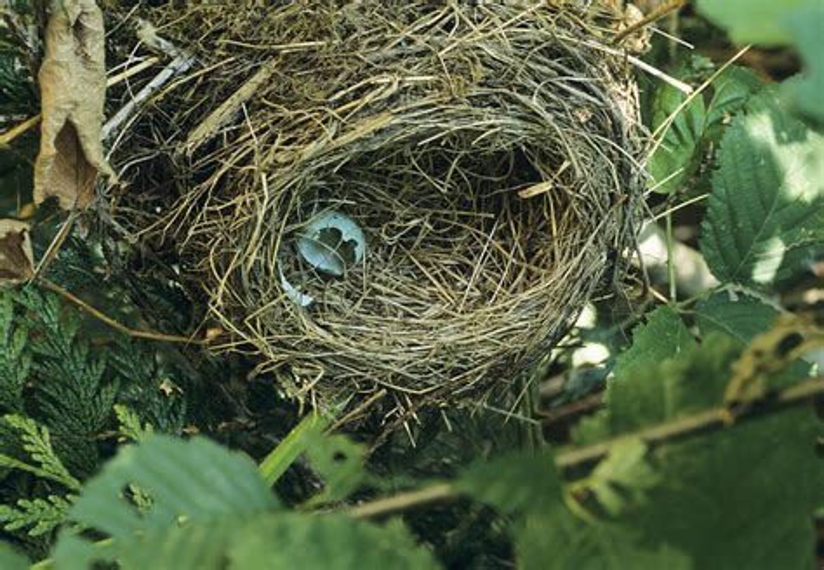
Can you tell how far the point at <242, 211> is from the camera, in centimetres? 56.9
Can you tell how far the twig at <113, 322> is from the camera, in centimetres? 58.6
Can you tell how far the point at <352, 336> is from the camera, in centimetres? 59.3
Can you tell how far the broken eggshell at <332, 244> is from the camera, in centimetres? 61.2
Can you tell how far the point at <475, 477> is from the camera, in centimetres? 35.1
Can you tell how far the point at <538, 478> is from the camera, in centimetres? 35.5
